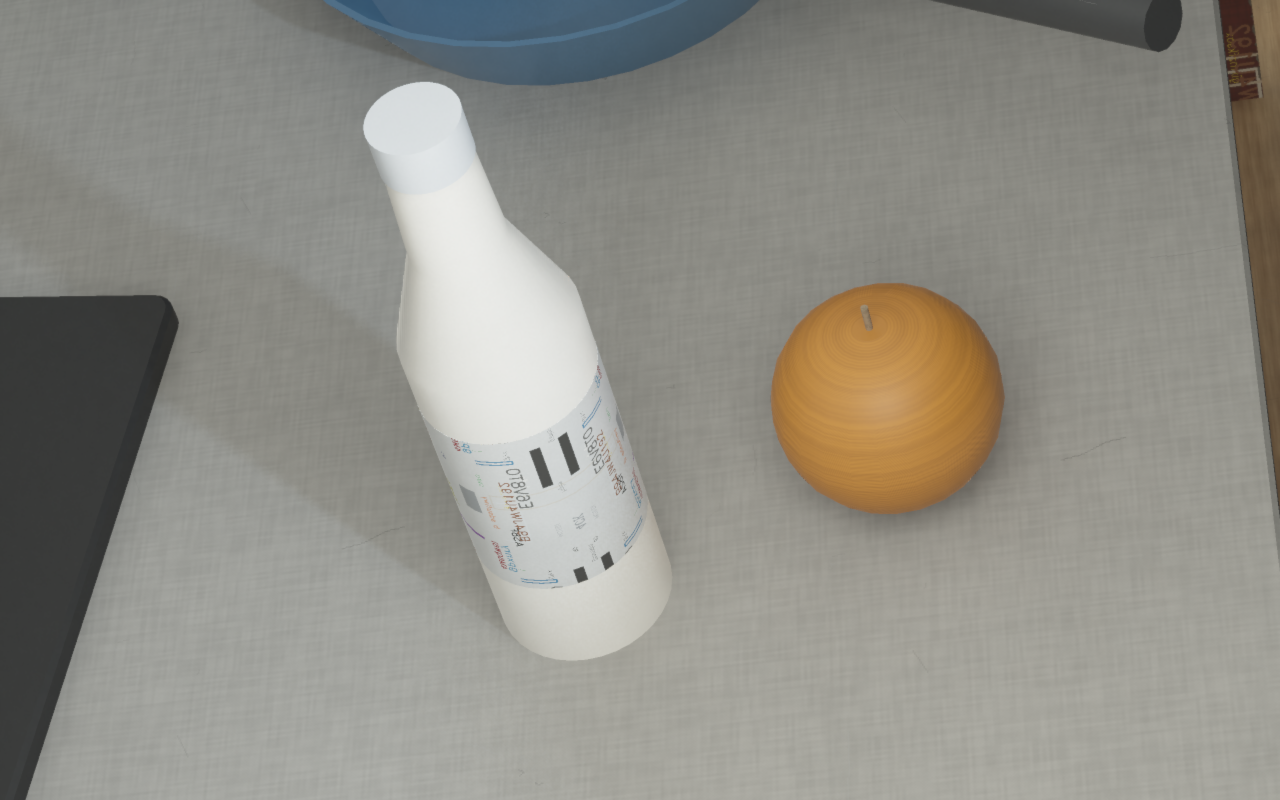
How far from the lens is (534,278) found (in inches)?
46.08

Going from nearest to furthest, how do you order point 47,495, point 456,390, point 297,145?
point 456,390 → point 47,495 → point 297,145

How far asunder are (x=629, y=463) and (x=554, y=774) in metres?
0.106

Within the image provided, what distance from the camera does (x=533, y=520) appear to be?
48.08 inches

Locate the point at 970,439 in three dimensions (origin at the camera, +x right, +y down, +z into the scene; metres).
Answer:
(0.108, 0.013, 1.250)

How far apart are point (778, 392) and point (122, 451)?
0.256 metres

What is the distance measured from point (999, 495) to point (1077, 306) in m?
0.086

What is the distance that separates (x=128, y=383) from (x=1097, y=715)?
0.390m

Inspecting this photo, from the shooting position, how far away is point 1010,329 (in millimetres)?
1332

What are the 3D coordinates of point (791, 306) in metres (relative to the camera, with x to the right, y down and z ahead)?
(0.054, -0.033, 1.361)

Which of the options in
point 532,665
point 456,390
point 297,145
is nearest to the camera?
point 456,390

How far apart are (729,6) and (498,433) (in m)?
0.310

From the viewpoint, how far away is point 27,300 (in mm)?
1430

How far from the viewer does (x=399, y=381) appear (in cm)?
137.8

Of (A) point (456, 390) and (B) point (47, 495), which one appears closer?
(A) point (456, 390)

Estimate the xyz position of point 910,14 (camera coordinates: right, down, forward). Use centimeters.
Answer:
(10.3, -14.6, 144.5)

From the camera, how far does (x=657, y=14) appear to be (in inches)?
55.47

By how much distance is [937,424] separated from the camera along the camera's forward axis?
1241 mm

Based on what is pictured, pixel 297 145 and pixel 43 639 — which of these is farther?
pixel 297 145

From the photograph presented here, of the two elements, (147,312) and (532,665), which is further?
(147,312)

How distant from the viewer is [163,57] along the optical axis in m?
1.521

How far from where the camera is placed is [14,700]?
1.304 meters

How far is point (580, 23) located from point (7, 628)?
1.098 feet
